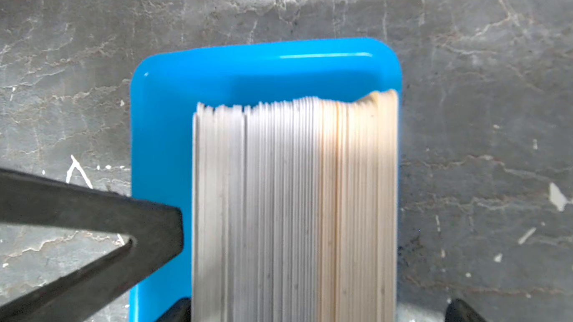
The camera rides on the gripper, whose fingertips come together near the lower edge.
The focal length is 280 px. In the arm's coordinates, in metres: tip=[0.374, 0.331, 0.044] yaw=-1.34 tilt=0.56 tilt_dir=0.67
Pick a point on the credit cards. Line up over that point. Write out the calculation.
Credit cards: pixel (295, 225)
Going straight down, the gripper lands at: (320, 312)
Offset right in the image ≈ -0.002 m
Offset up in the image ≈ 0.030 m
Image right, in the arm's axes = (cos(yaw), sin(yaw)) = (cos(-1.34), sin(-1.34)) = (0.229, -0.973)
Image up, in the arm's axes = (-sin(yaw), cos(yaw)) = (0.973, 0.229)
Move = offset right × image right + offset up × image up = -0.002 × (0.229, -0.973) + 0.030 × (0.973, 0.229) = (0.029, 0.009) m
Target = tip + move = (0.374, 0.331) + (0.029, 0.009) = (0.403, 0.340) m
Length of the move = √(0.029² + 0.009²) = 0.030 m
Lined up before the move (within 0.02 m)? 0.030 ≥ 0.02, so no
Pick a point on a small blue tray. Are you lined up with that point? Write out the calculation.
Small blue tray: pixel (165, 127)
Going straight down, the gripper lands at: (320, 312)
Offset right in the image ≈ -0.059 m
Offset up in the image ≈ 0.060 m
Image right, in the arm's axes = (cos(yaw), sin(yaw)) = (cos(-1.34), sin(-1.34)) = (0.229, -0.973)
Image up, in the arm's axes = (-sin(yaw), cos(yaw)) = (0.973, 0.229)
Move = offset right × image right + offset up × image up = -0.059 × (0.229, -0.973) + 0.060 × (0.973, 0.229) = (0.045, 0.071) m
Target = tip + move = (0.374, 0.331) + (0.045, 0.071) = (0.419, 0.402) m
Length of the move = √(0.045² + 0.071²) = 0.084 m
Lined up (within 0.02 m)? 0.084 ≥ 0.02, so no
